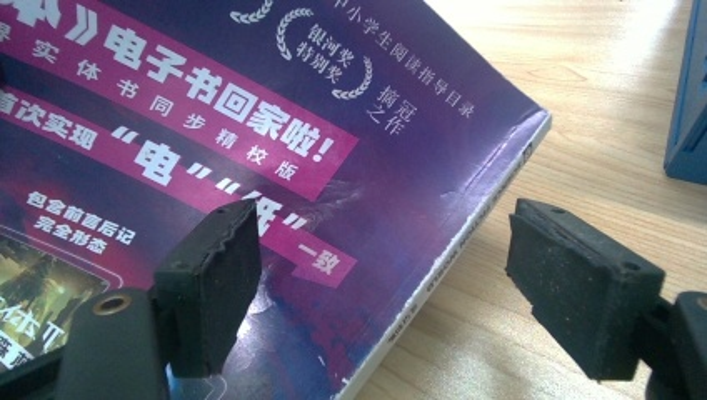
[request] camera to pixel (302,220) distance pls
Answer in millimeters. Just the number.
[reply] 101
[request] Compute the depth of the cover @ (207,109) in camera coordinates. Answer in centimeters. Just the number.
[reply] 11.4
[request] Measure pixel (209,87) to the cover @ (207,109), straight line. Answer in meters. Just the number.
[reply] 0.007
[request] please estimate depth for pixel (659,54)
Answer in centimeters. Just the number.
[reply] 20.7
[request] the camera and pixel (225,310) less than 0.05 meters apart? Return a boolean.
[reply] false
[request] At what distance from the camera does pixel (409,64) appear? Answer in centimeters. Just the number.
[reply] 10.3
